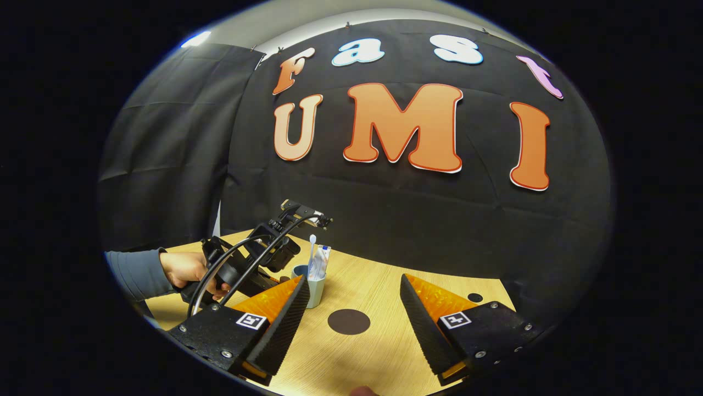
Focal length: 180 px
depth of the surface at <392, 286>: 0.458 m
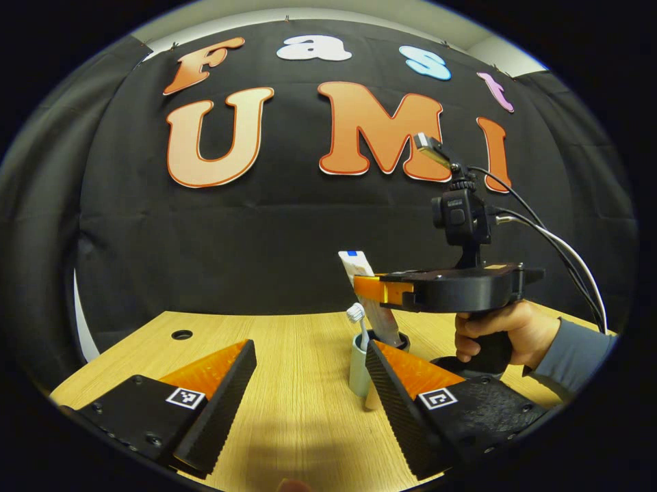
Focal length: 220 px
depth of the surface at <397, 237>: 0.586 m
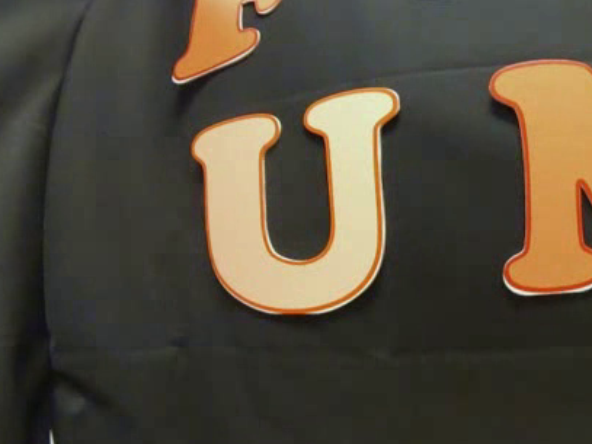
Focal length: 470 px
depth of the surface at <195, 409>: 0.727 m
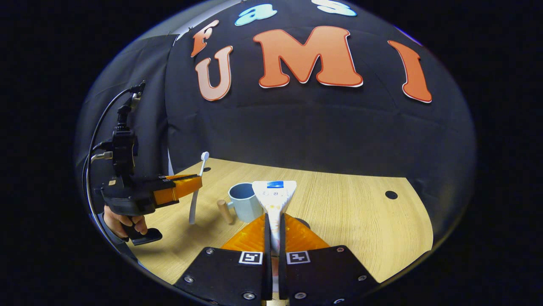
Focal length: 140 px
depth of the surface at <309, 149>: 0.512 m
